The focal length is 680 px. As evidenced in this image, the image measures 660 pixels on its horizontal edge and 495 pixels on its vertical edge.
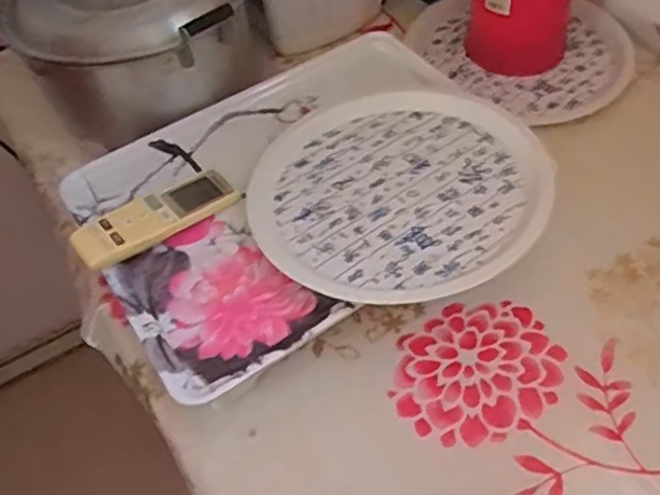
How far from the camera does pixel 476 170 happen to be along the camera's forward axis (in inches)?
26.70

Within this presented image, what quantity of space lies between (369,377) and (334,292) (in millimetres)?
84

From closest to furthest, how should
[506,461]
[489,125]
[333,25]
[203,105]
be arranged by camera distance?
[506,461]
[489,125]
[203,105]
[333,25]

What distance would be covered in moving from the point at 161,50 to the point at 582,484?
22.49 inches

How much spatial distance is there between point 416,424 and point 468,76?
497mm

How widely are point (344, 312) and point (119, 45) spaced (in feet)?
1.210

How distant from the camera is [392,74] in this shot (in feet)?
2.564

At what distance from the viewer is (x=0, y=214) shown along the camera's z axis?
143.1 centimetres

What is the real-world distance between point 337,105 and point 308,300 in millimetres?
248

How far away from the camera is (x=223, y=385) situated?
56.8 cm

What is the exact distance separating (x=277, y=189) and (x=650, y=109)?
45.6cm

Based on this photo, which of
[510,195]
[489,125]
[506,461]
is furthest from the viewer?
[489,125]

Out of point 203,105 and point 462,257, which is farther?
point 203,105

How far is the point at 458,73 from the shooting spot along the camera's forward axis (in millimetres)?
888

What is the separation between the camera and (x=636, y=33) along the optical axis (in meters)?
0.857

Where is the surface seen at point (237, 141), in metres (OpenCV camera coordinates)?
(-0.101, -0.120, 0.766)

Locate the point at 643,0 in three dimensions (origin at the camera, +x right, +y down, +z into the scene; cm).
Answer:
(41.6, -32.8, 84.0)

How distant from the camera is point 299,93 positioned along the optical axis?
797 mm

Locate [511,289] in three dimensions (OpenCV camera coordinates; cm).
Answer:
(17.9, 4.1, 65.4)

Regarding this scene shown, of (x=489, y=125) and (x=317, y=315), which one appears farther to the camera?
(x=489, y=125)

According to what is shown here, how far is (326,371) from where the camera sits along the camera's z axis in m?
0.632

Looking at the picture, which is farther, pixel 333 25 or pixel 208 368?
pixel 333 25

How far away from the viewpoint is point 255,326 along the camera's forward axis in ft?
2.000
